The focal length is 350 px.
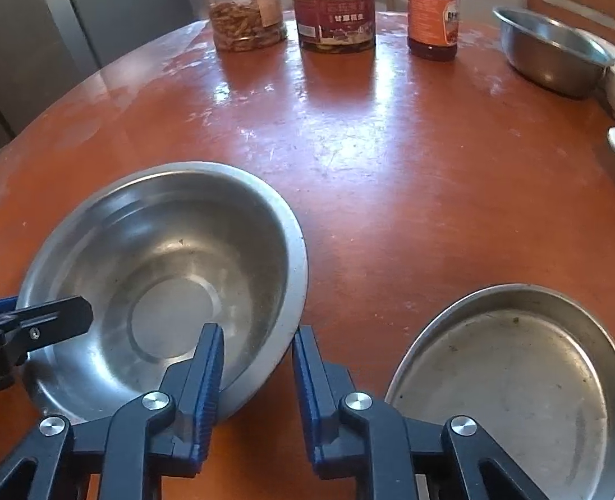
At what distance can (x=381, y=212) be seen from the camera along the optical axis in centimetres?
20.4

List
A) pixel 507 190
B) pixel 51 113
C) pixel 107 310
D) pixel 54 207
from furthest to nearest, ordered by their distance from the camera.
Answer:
pixel 51 113
pixel 54 207
pixel 507 190
pixel 107 310

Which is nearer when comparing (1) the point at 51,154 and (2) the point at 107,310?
(2) the point at 107,310

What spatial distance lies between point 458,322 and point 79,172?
1.027 ft

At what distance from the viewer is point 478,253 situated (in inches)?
7.14

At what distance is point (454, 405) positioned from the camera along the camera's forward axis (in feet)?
0.436

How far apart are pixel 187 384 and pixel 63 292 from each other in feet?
0.394

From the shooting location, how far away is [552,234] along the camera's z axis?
184 millimetres

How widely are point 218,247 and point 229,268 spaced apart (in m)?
0.014

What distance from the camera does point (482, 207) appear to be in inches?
7.93

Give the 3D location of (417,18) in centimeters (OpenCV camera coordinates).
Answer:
(12.9, -24.8, 30.3)

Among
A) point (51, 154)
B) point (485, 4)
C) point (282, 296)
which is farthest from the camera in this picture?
point (485, 4)

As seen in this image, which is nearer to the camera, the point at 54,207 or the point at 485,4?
the point at 54,207

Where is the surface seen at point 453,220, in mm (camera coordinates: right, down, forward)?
(89, -17, 197)

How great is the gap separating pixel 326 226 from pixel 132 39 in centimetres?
96.0

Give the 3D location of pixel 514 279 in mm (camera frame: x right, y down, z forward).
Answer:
(118, 17, 170)

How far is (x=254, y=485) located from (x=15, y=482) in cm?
10.2

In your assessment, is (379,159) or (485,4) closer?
(379,159)

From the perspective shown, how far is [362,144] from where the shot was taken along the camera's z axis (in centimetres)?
24.3

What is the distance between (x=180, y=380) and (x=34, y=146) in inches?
15.59

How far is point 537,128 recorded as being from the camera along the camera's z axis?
9.96 inches

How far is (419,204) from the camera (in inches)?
8.10

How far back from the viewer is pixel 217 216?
0.583 feet
